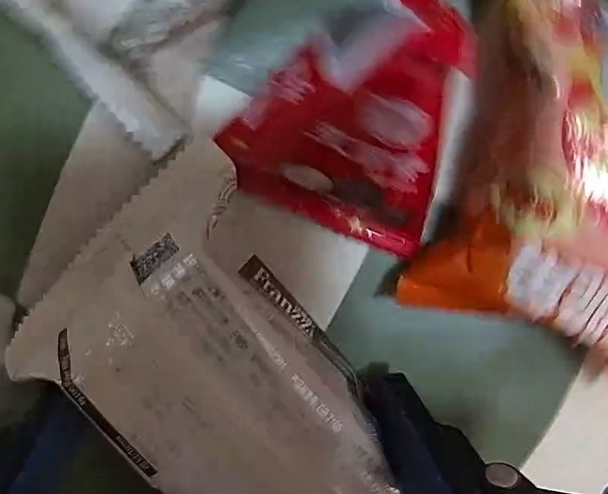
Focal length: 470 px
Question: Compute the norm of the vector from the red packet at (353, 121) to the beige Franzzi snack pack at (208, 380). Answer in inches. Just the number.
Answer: 2.3

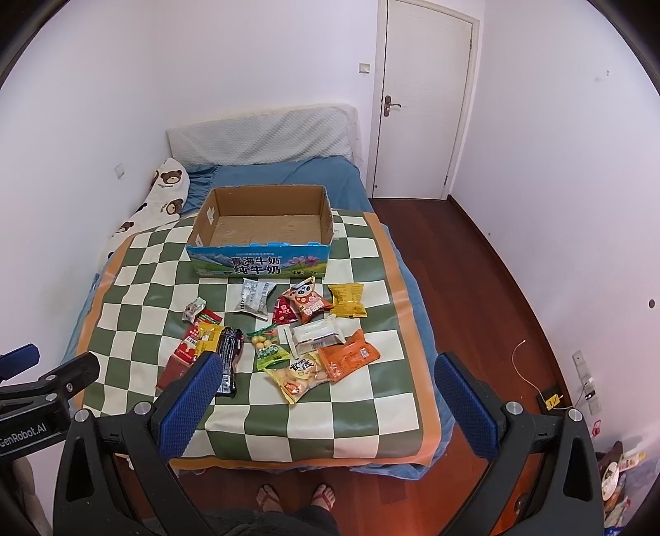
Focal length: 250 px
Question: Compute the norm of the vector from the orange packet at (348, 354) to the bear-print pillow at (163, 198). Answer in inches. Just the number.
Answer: 63.8

